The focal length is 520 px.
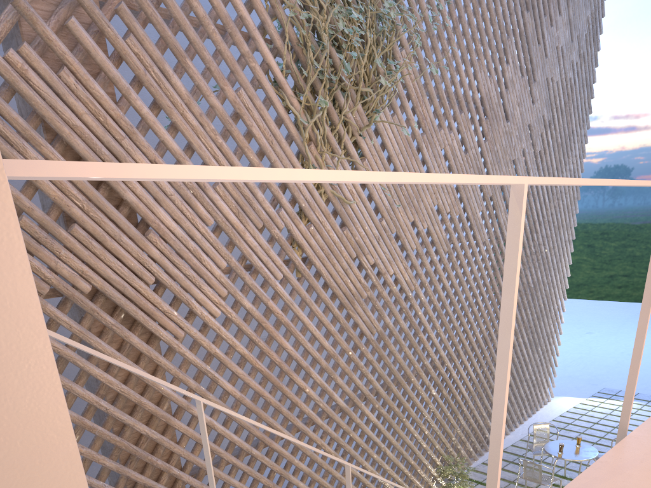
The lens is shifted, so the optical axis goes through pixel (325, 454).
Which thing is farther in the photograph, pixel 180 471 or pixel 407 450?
pixel 407 450

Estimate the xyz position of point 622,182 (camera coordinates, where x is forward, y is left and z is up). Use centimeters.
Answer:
(78, -44, 41)

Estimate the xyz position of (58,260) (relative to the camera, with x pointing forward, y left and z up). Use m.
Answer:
(1.49, 0.76, 0.55)

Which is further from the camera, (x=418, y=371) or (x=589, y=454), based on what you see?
(x=589, y=454)

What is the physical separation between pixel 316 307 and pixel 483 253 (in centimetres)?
177

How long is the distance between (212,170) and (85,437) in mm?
3219

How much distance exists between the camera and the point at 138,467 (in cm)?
194

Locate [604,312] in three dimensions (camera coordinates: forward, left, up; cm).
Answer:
(1009, -538, 274)

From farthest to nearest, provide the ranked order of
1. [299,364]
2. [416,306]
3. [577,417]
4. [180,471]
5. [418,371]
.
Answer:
[577,417]
[418,371]
[416,306]
[299,364]
[180,471]

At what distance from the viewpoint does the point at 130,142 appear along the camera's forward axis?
1.57 metres

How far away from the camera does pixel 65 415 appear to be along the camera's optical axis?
22cm

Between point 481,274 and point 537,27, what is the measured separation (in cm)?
160

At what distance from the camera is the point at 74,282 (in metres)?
1.53

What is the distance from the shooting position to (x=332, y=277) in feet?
7.97

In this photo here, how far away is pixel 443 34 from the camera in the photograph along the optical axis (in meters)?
2.64

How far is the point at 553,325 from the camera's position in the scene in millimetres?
5103

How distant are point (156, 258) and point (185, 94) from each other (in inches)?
20.4

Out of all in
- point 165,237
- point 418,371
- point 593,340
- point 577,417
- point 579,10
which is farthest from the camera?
point 593,340

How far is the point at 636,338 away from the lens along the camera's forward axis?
1070 mm

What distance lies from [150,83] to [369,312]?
1400 mm

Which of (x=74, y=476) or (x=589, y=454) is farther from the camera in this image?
(x=589, y=454)

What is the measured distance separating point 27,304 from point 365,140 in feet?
8.52

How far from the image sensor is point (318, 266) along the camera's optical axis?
2324mm
